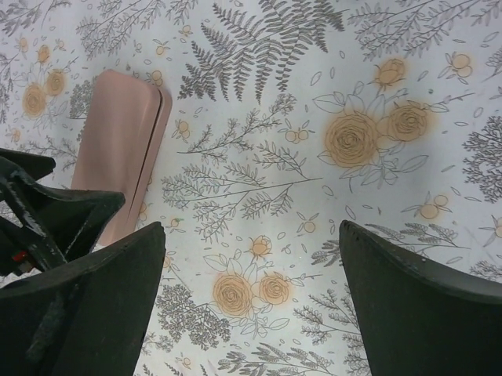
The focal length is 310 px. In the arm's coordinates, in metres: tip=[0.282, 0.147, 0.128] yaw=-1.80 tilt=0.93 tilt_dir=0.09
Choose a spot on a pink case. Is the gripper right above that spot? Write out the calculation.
Pink case: pixel (129, 110)
Where the gripper would land: (305, 213)
Error right in the image ≈ -0.153 m
Error up in the image ≈ 0.094 m
Image right, in the arm's axes = (cos(yaw), sin(yaw)) = (cos(-1.80), sin(-1.80)) = (-0.227, -0.974)
Image up, in the arm's axes = (-sin(yaw), cos(yaw)) = (0.974, -0.227)
Move = error right × image right + error up × image up = -0.153 × (-0.227, -0.974) + 0.094 × (0.974, -0.227) = (0.126, 0.128) m
Target = tip + move = (0.282, 0.147) + (0.126, 0.128) = (0.408, 0.275) m
Distance to move = √(0.126² + 0.128²) = 0.180 m
Lined up (within 0.02 m)? 0.180 ≥ 0.02, so no
